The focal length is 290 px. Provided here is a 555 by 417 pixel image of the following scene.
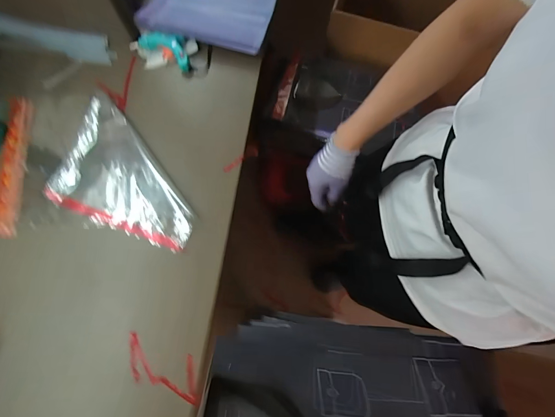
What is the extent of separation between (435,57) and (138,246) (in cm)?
57.2

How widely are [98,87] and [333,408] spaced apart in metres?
0.79

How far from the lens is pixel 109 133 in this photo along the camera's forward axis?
0.62m

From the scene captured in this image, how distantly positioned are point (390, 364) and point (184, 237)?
1.363ft

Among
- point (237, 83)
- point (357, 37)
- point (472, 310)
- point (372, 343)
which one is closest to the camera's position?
point (472, 310)

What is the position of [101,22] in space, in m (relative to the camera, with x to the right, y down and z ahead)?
(-0.462, -0.489, 0.763)

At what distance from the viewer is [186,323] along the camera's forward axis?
53.5cm

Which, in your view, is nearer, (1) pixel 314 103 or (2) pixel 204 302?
(2) pixel 204 302

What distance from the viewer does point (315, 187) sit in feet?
1.68

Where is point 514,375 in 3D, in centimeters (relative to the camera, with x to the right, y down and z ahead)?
(34.3, 24.1, 41.9)

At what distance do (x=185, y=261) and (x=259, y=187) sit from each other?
0.56 metres

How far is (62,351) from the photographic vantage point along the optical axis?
510 mm

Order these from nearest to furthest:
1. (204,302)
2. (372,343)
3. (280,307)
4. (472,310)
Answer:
(472,310), (372,343), (204,302), (280,307)

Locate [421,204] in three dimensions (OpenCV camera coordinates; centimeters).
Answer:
(18.4, -0.5, 37.0)

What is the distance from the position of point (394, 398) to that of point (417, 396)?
3.4 centimetres

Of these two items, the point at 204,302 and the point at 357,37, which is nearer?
the point at 204,302

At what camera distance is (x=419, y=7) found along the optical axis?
124.5 cm

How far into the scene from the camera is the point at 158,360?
503mm

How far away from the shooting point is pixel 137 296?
53.9 centimetres

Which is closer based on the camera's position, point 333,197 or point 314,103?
point 333,197

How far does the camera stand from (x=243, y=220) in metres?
1.16

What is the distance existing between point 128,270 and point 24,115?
0.43 m

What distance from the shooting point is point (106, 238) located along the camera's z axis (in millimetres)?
560
